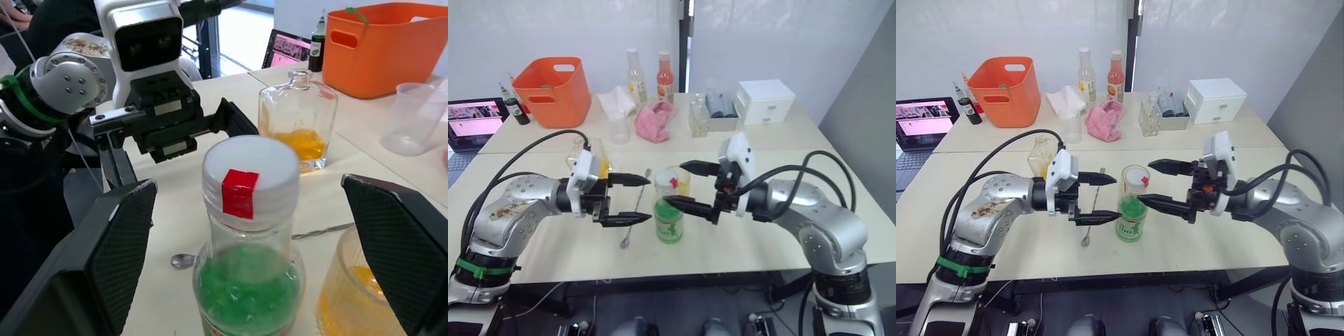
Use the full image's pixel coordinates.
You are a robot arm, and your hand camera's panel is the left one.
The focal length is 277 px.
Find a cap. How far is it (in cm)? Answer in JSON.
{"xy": [251, 179], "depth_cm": 9.3}
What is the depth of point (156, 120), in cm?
19.2
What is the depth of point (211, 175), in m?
0.10
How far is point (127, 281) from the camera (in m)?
0.07
